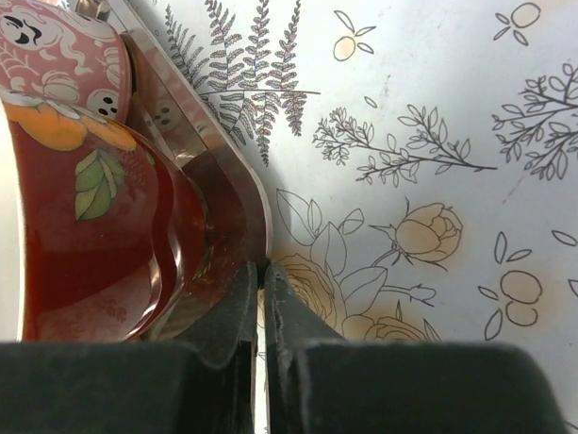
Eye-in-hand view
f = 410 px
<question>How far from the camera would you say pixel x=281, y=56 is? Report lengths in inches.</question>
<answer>~6.0 inches</answer>
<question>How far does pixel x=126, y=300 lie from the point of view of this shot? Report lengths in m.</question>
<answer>~0.136 meters</answer>
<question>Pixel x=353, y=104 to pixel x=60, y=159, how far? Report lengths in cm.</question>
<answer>~9.3 centimeters</answer>
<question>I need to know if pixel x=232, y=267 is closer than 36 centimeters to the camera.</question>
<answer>yes</answer>
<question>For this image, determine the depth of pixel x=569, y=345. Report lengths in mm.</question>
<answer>~94 millimeters</answer>
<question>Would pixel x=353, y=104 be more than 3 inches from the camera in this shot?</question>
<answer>yes</answer>
